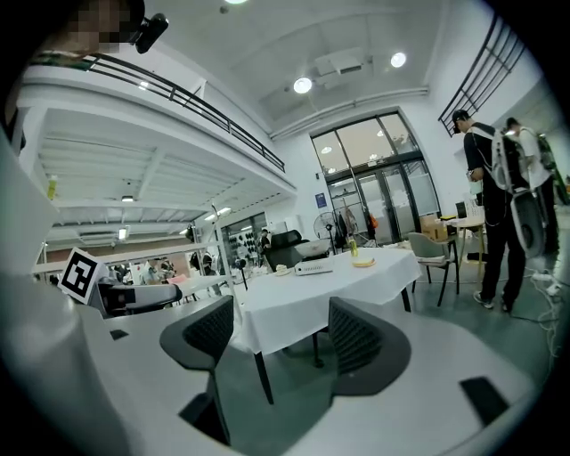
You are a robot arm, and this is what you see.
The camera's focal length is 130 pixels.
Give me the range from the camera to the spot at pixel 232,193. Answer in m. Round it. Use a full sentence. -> The picture puts the spot at pixel 232,193 at a depth of 3.4 meters.
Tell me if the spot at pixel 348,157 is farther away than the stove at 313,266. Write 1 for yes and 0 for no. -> 1
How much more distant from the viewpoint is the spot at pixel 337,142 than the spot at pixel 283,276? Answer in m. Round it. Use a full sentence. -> The range offset of the spot at pixel 337,142 beyond the spot at pixel 283,276 is 3.1 meters.
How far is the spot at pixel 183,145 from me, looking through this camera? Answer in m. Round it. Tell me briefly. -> The depth of the spot at pixel 183,145 is 1.3 meters.
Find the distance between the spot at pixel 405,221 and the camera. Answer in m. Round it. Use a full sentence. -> In camera coordinates, the spot at pixel 405,221 has a depth of 3.3 meters.
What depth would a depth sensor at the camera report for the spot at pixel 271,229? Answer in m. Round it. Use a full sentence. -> The picture puts the spot at pixel 271,229 at a depth of 4.4 meters.
